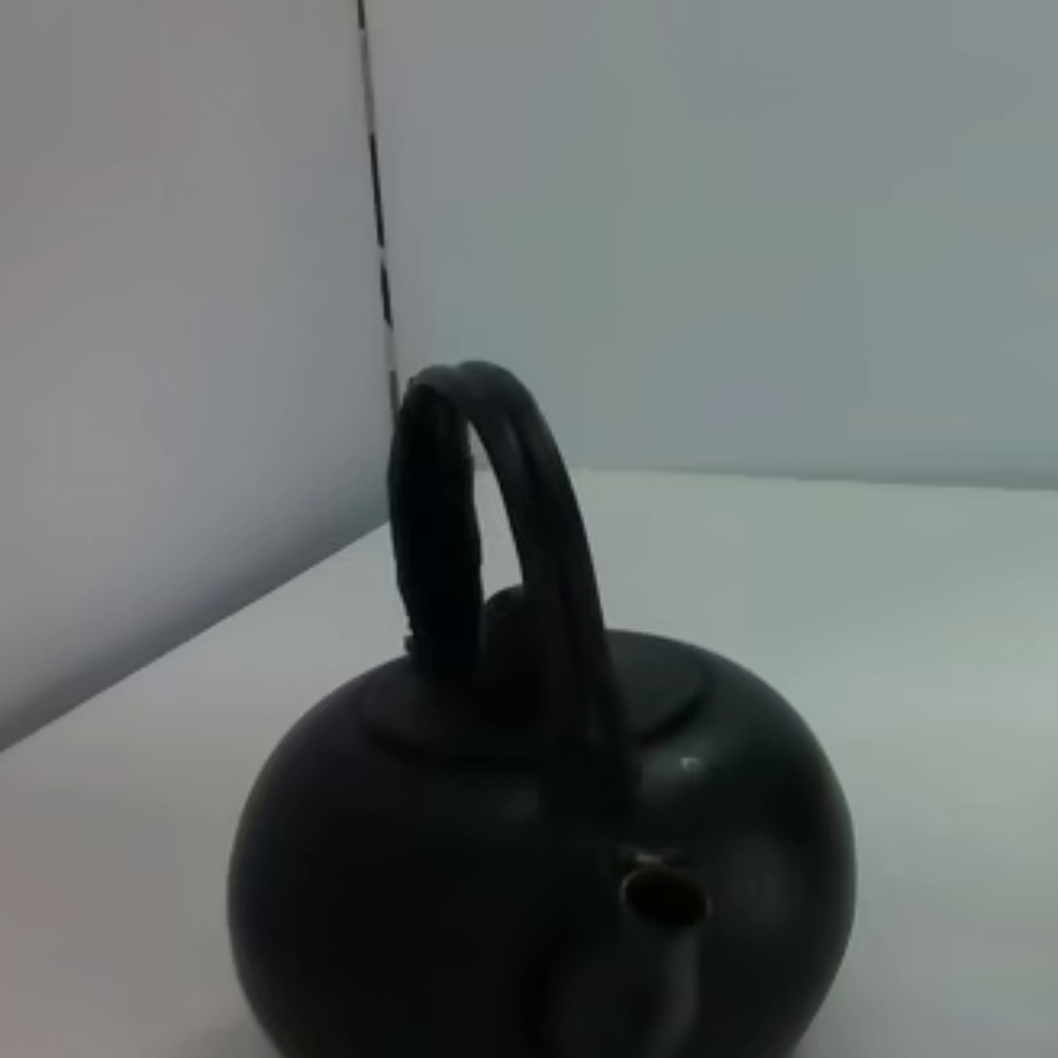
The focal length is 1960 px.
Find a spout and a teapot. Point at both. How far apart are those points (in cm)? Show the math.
Spout: at (627, 1008), depth ≈ 36.9 cm
Teapot: at (540, 862), depth ≈ 37.0 cm
Gap across the image ≈ 3.2 cm
Depth gap = 37.0 − 36.9 = 0.1 cm
Straight-line distance = √(gap across the image² + depth gap²) = √(3.2² + 0.1²) = 3.2 cm
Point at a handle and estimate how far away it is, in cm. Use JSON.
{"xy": [591, 766], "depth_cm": 37.3}
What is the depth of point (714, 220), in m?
0.872
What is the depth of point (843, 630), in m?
0.710
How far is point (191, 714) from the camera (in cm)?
66.0
